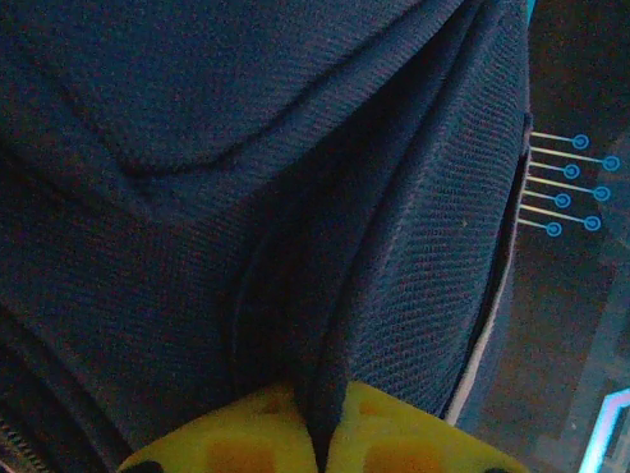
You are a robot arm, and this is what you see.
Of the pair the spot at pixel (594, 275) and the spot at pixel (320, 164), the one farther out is the spot at pixel (594, 275).
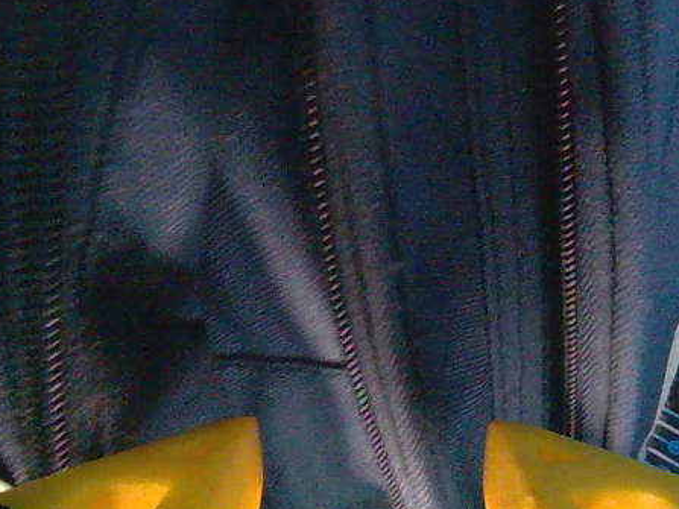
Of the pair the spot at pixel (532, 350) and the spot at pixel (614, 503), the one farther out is the spot at pixel (532, 350).
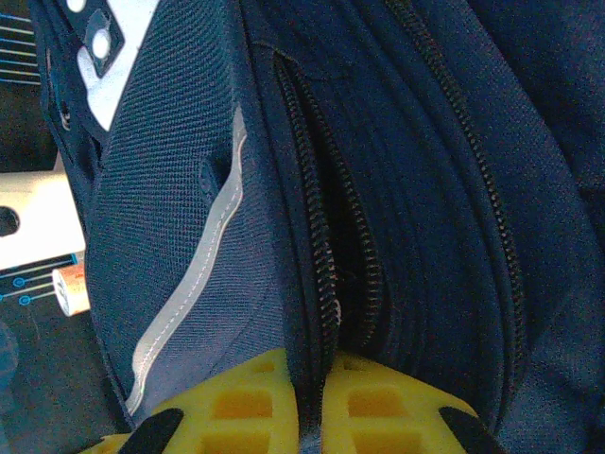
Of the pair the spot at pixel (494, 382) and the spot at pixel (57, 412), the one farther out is the spot at pixel (57, 412).
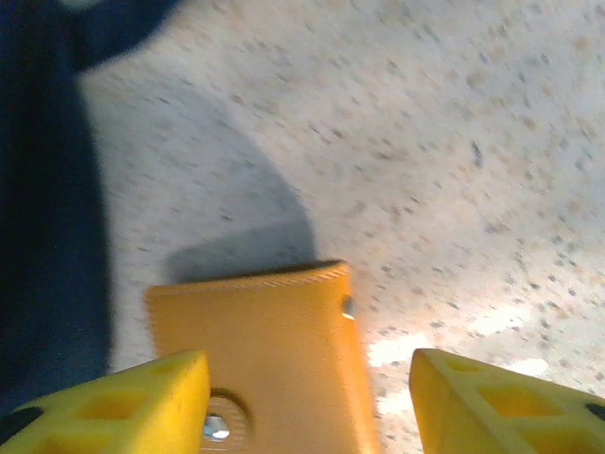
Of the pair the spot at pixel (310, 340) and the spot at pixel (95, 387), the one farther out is the spot at pixel (310, 340).
